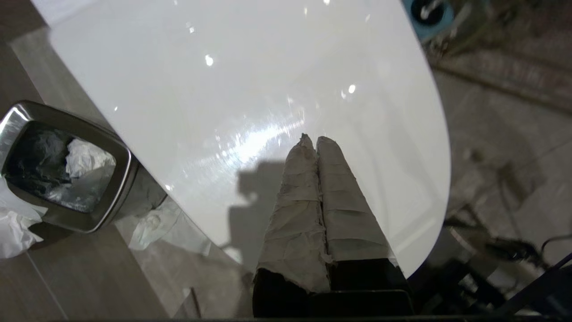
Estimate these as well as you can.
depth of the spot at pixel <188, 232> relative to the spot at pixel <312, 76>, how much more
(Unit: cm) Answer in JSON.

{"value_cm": 44.1}

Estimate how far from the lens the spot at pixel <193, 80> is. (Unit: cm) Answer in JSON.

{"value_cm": 35.2}

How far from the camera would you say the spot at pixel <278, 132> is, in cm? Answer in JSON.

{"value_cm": 36.0}

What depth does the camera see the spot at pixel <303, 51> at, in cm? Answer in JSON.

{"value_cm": 35.9}

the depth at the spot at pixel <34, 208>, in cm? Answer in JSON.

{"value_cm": 47.6}

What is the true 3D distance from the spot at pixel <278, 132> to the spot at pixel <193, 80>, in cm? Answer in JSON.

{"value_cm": 12.0}

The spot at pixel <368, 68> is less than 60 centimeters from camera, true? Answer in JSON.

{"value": true}

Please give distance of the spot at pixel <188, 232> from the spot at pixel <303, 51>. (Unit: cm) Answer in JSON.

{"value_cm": 62.3}

